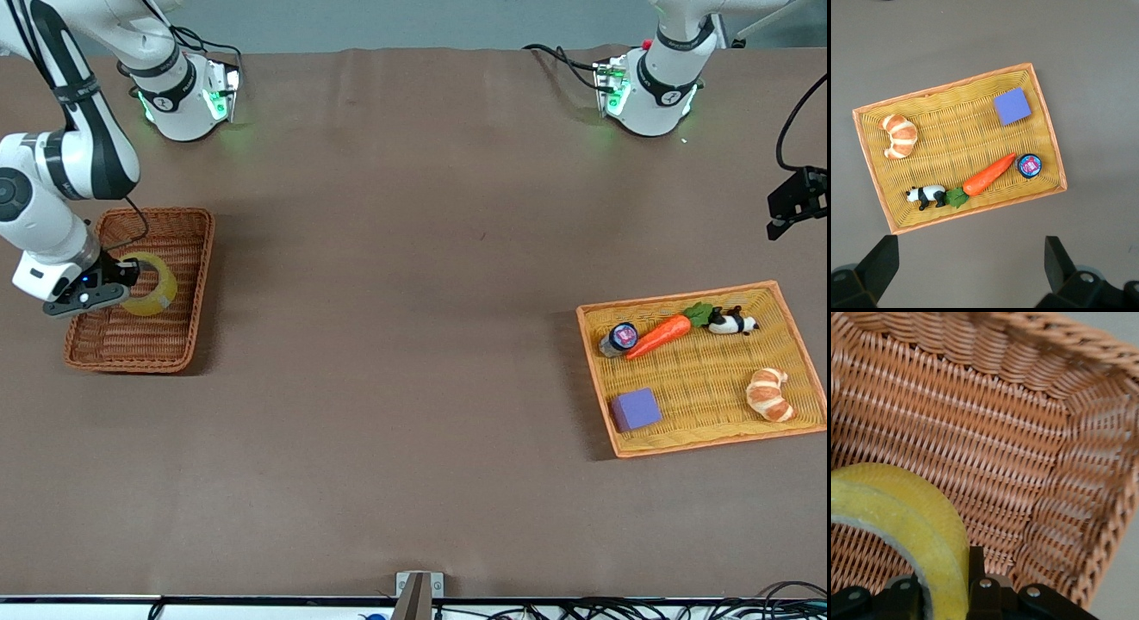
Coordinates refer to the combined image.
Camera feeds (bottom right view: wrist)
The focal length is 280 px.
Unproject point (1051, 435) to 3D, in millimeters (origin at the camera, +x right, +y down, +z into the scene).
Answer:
(50, -23, 217)

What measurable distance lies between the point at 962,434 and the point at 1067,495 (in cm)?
8.8

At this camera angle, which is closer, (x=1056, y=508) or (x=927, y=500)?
(x=927, y=500)

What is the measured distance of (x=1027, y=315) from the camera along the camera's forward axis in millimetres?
150

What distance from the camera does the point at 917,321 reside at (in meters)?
0.17

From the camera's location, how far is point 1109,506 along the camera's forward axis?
0.595 ft

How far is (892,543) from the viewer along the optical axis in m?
0.11

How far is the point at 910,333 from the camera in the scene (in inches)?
7.23

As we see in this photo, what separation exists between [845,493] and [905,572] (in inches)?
5.68

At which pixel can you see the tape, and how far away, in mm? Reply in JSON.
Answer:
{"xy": [889, 502], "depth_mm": 104}

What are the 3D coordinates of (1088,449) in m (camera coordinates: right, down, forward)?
(0.073, -0.012, 0.204)

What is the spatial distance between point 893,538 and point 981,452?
0.385 ft

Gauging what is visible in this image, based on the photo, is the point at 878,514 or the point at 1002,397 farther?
the point at 1002,397

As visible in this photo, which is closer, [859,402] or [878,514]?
[878,514]

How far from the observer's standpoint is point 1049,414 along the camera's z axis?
21.4 centimetres

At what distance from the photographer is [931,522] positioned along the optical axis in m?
0.11

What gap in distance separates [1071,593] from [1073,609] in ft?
0.31

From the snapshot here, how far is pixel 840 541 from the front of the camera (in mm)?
215
